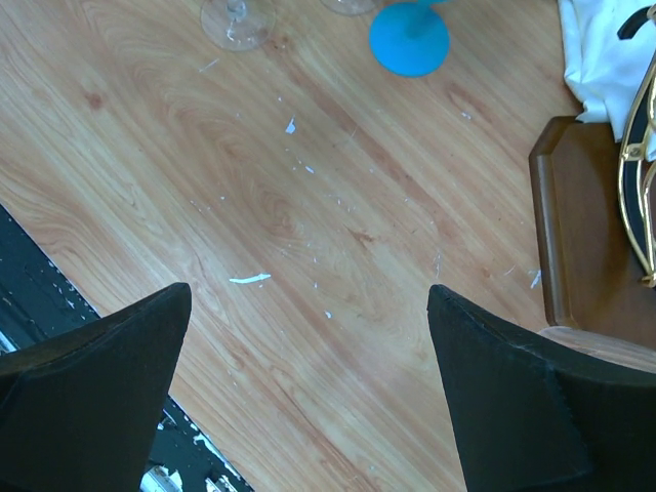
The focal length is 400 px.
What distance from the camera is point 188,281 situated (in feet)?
1.086

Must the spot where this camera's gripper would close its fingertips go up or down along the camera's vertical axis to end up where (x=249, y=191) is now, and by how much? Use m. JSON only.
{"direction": "up", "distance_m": 0.064}

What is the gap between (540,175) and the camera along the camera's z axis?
0.345 meters

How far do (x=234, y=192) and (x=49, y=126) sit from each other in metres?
0.171

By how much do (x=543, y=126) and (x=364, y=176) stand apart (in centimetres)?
17.5

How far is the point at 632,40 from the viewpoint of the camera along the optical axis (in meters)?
0.351

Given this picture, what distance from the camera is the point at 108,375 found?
9.3 centimetres

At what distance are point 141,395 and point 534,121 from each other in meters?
0.384

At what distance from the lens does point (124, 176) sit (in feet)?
1.115

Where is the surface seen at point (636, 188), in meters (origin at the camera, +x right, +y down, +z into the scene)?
(0.259, -0.046, 0.328)

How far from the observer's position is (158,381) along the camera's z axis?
12.1 centimetres

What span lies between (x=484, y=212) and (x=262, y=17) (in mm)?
268

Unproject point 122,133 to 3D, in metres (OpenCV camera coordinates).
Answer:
(-0.176, -0.095, 0.345)

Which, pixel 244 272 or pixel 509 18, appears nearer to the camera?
pixel 244 272

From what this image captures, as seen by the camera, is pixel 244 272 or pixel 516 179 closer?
pixel 244 272

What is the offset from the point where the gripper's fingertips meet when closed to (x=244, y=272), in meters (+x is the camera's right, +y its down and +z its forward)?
(-0.061, 0.005, 0.185)

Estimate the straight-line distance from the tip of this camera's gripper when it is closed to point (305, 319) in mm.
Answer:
188

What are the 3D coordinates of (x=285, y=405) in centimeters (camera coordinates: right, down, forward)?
(-3.2, 13.1, 32.2)

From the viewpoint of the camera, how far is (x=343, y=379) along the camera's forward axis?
1.071ft

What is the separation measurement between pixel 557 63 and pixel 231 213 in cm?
33.4

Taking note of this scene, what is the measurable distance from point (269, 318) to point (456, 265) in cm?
16.6

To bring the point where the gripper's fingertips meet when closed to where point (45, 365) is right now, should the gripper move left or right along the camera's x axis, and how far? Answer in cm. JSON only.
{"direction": "left", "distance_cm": 4.7}

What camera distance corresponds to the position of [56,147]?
0.340 metres

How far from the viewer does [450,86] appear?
1.197 ft

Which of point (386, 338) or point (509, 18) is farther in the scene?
point (509, 18)
